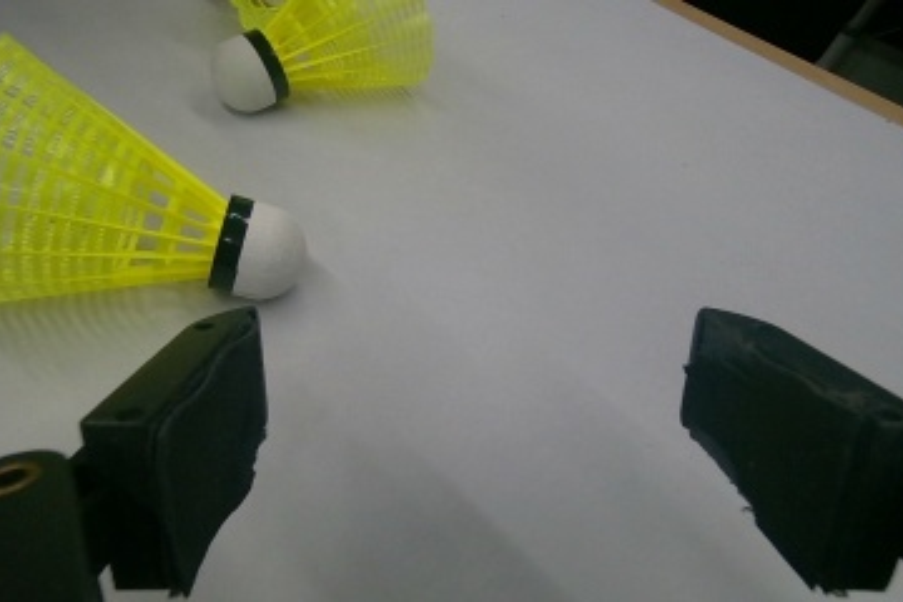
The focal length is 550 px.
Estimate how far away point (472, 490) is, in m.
0.13
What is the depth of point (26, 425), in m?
0.12
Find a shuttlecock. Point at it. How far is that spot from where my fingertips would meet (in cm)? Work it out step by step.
Where the fingertips would meet: at (471, 332), depth ≈ 11.2 cm
Shuttlecock: at (329, 43), depth ≈ 20.7 cm
Forward = object depth - fingertip depth = 20.7 - 11.2 = 9.5 cm
Right of the fingertips ≈ -4.6 cm
Down from the fingertips ≈ -10.4 cm
Distance = √(forward² + right² + down²) = √(9.5² + (-4.6)² + (-10.4)²) = 14.8 cm
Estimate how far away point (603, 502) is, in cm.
13.6
